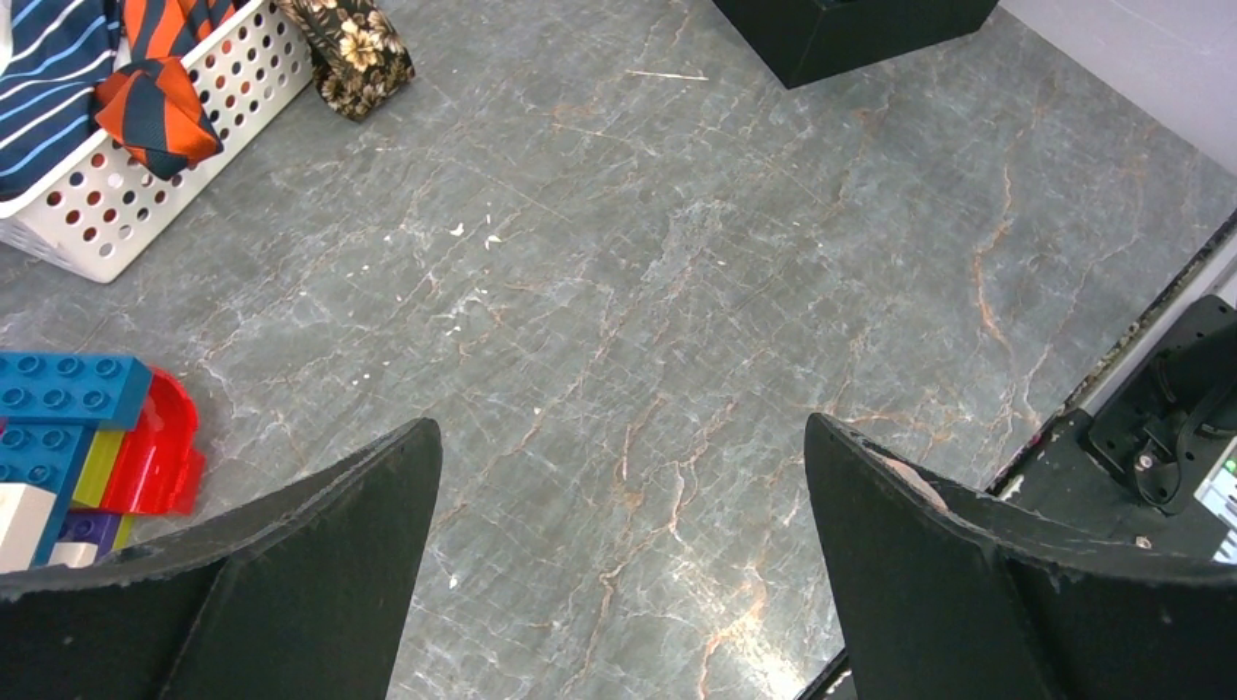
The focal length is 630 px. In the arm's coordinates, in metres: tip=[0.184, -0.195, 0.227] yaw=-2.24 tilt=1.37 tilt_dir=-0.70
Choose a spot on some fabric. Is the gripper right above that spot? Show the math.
Fabric: pixel (362, 61)
Spot straight below the gripper: (578, 573)
Gap right in the image ≈ -0.157 m
Gap up in the image ≈ 0.319 m
Image right, in the arm's axes = (cos(yaw), sin(yaw)) = (cos(-2.24), sin(-2.24)) = (-0.620, -0.784)
Image up, in the arm's axes = (-sin(yaw), cos(yaw)) = (0.784, -0.620)
Move = gap right · image right + gap up · image up = -0.157 · (-0.620, -0.784) + 0.319 · (0.784, -0.620) = (0.347, -0.075) m
Goal = tip + move = (0.184, -0.195) + (0.347, -0.075) = (0.531, -0.270) m
Distance to move = √(0.347² + (-0.075)²) = 0.355 m
Lined up (within 0.02 m)? 0.355 ≥ 0.02, so no
